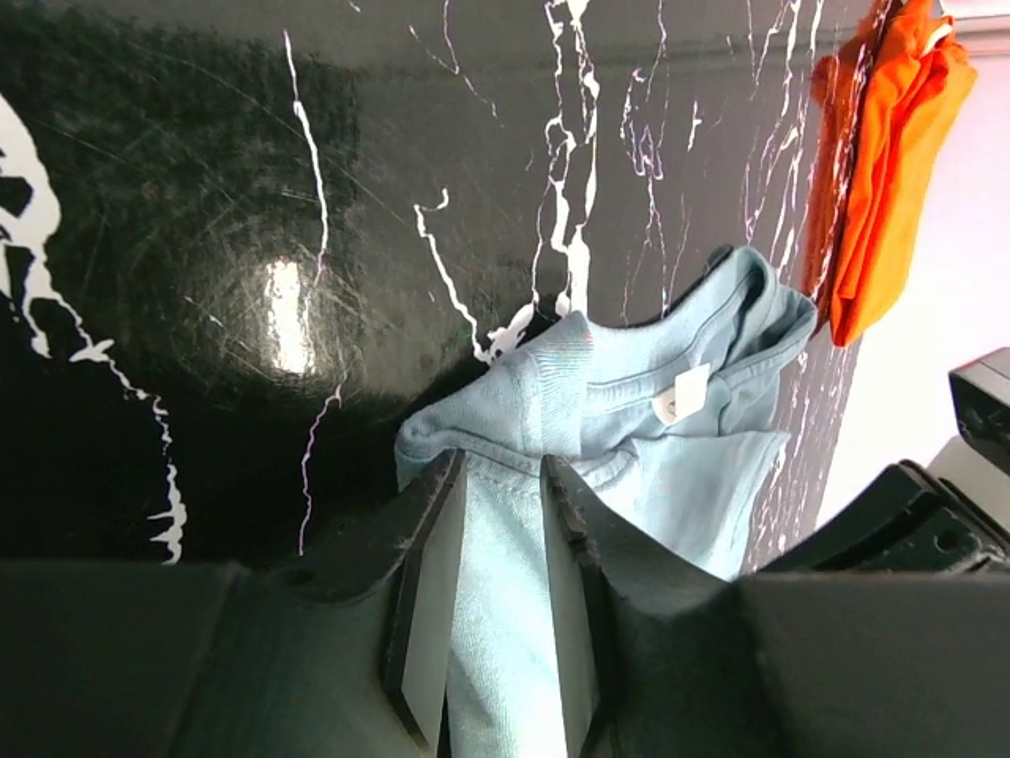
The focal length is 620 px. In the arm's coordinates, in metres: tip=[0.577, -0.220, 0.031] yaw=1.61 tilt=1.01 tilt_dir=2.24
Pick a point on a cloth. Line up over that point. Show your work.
Cloth: pixel (573, 394)
Spot straight below the gripper: (488, 460)
Error right in the image ~ 0.032 m
Error up in the image ~ 0.009 m
Image right, in the arm's axes = (cos(yaw), sin(yaw)) = (cos(1.61), sin(1.61)) = (-0.039, 0.999)
Image up, in the arm's axes = (-sin(yaw), cos(yaw)) = (-0.999, -0.039)
Move = error right * image right + error up * image up = 0.032 * (-0.039, 0.999) + 0.009 * (-0.999, -0.039) = (-0.010, 0.032) m
Target = tip + move = (0.577, -0.220) + (-0.010, 0.032) = (0.567, -0.188) m
Distance to move = sqrt((-0.010)**2 + 0.032**2) = 0.034 m
Lined up to begin with (within 0.02 m)? 0.034 >= 0.02, so no
